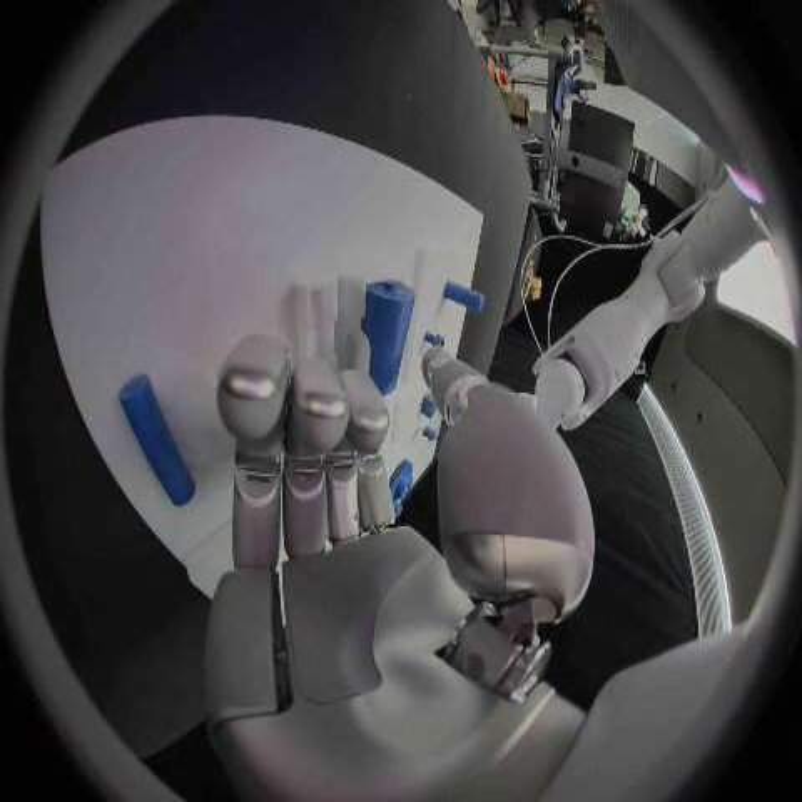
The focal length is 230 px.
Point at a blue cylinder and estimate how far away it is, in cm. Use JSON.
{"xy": [388, 304], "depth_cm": 12.8}
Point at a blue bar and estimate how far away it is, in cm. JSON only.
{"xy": [475, 301], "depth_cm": 21.2}
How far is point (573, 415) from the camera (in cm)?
26.8
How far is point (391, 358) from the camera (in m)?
0.148
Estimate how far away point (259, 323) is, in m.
0.098
